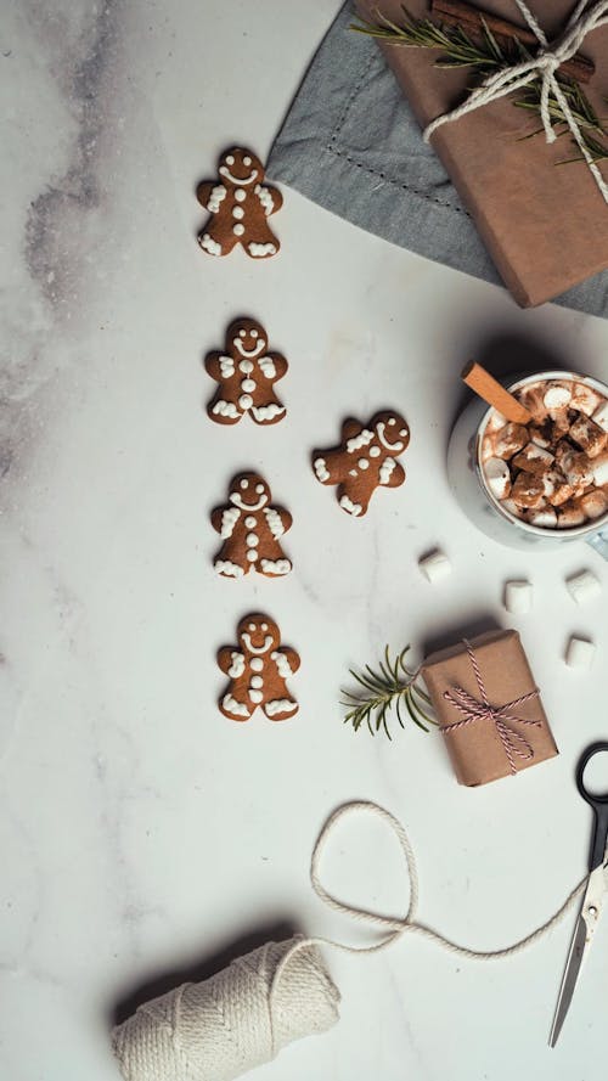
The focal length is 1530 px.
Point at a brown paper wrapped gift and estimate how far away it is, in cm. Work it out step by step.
Location: (488, 707)
Opposite edges: (466, 641), (508, 773)
Span in the image = √((508 - 466)² + (773 - 641)²) = 139 px
True span ≈ 7.8 cm
Distance from the camera = focal length × true span / span in the image = 1530 × 7.8 / 139 = 85.9 cm
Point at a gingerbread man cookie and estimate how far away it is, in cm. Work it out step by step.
Location: (238, 207)
Opposite edges: (237, 147), (252, 258)
Span in the image = √((252 - 237)² + (258 - 147)²) = 112 px
True span ≈ 6.4 cm
Distance from the camera = focal length × true span / span in the image = 1530 × 6.4 / 112 = 87.4 cm
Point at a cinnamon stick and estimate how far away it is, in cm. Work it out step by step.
Location: (495, 394)
Opposite edges: (465, 367), (528, 423)
Span in the image = √((528 - 465)² + (423 - 367)²) = 84 px
True span ≈ 4.4 cm
Distance from the camera = focal length × true span / span in the image = 1530 × 4.4 / 84 = 80.1 cm
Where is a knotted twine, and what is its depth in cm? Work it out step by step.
Location: (493, 715)
Opposite edges: (462, 640), (533, 755)
Span in the image = √((533 - 462)² + (755 - 640)²) = 135 px
True span ≈ 7.6 cm
Distance from the camera = focal length × true span / span in the image = 1530 × 7.6 / 135 = 86.1 cm
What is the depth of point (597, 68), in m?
0.808
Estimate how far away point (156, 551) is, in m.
0.881
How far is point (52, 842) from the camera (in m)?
0.883
